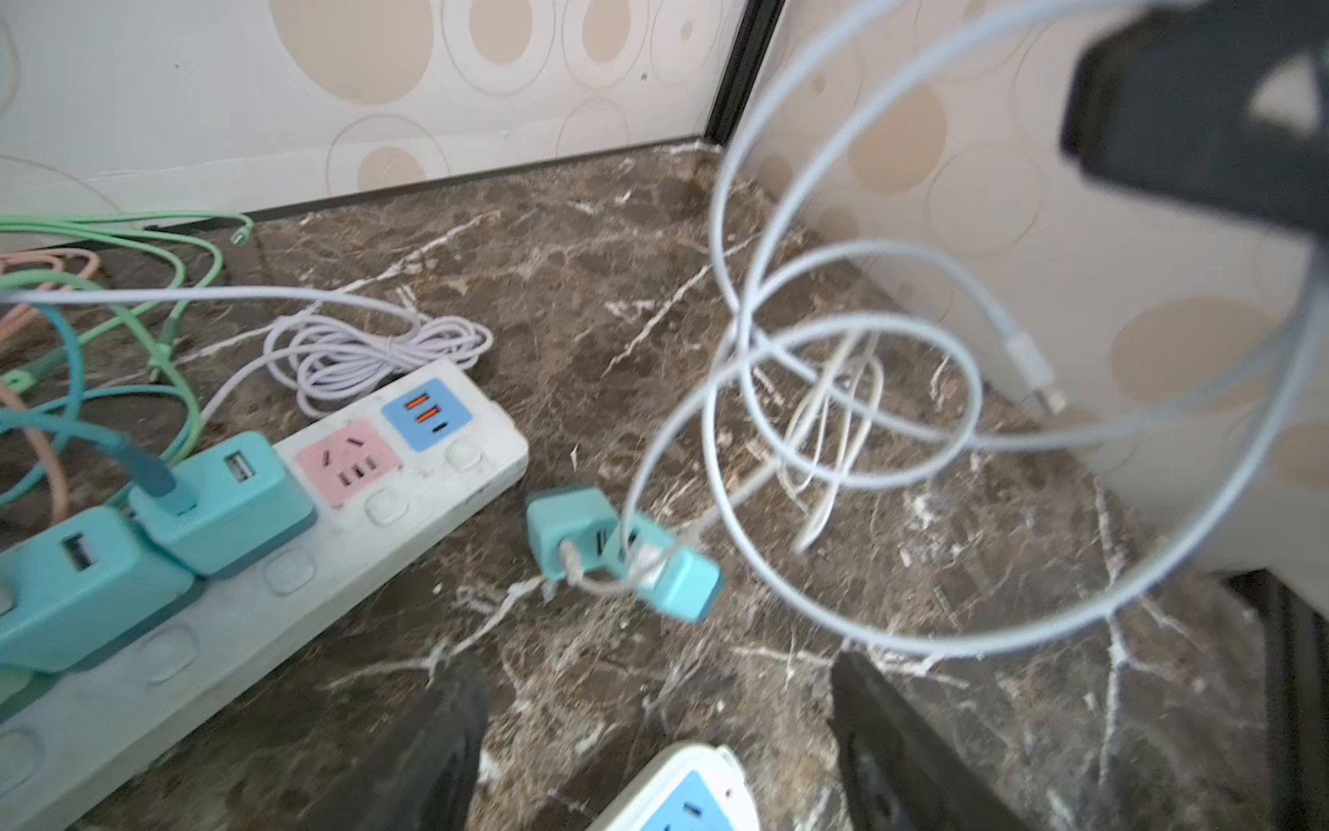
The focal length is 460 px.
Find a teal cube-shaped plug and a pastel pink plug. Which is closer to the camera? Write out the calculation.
Teal cube-shaped plug: pixel (251, 512), depth: about 17.1 cm
Pastel pink plug: pixel (353, 457), depth: about 22.8 cm
Comparison: 17.1 < 22.8
Closer: teal cube-shaped plug
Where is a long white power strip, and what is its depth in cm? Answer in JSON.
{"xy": [113, 714], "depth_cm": 15.9}
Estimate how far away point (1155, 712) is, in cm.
31.4
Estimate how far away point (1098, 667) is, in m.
0.320
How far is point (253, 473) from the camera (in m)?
0.170
